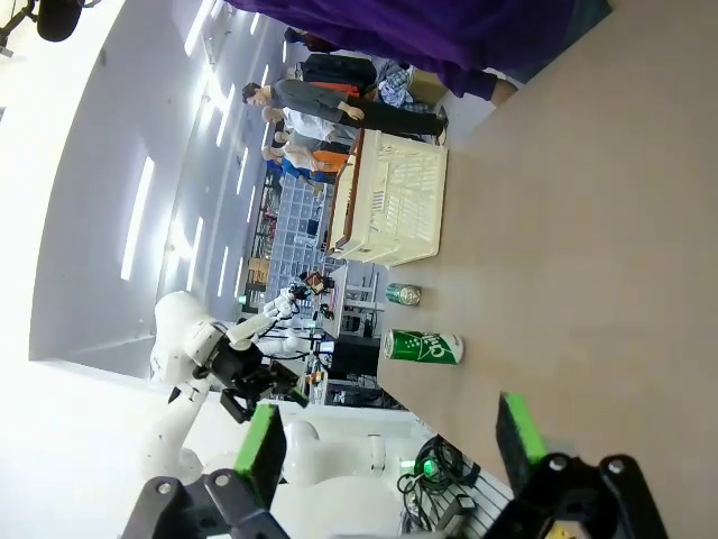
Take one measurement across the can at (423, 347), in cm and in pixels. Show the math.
Actual span ≈ 4.9 cm
Edge pixels: (422, 362), (424, 333)
Span in pixels = √((424 − 422)² + (362 − 333)²) = 29 px
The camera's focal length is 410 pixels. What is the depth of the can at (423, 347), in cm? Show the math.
Distance from the camera = focal length × actual span ÷ span in pixels = 410 × 4.9 ÷ 29 = 69.3 cm
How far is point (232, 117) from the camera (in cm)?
529.3
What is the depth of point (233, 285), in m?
6.017
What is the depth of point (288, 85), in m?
3.020
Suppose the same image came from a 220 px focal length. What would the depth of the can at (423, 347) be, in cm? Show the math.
Distance from the camera = focal length × actual span ÷ span in pixels = 220 × 4.9 ÷ 29 = 37.2 cm
